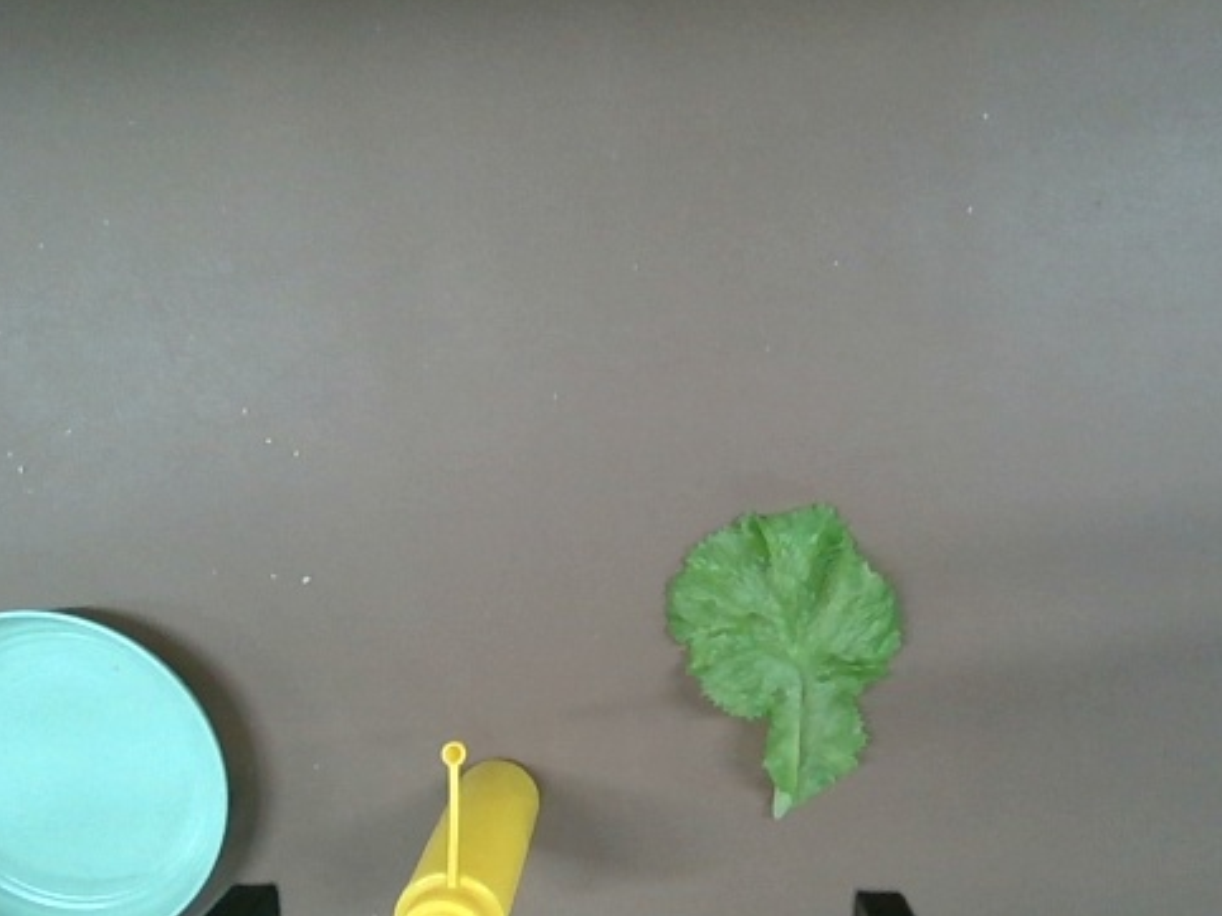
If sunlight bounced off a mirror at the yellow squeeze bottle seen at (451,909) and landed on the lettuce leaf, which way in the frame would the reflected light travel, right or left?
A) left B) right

B) right

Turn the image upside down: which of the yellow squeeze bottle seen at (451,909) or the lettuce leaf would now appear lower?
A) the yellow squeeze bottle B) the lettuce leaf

B) the lettuce leaf

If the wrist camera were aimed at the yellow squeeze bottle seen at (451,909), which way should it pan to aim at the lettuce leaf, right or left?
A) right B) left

A) right

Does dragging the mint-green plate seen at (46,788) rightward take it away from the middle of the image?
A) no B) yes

A) no

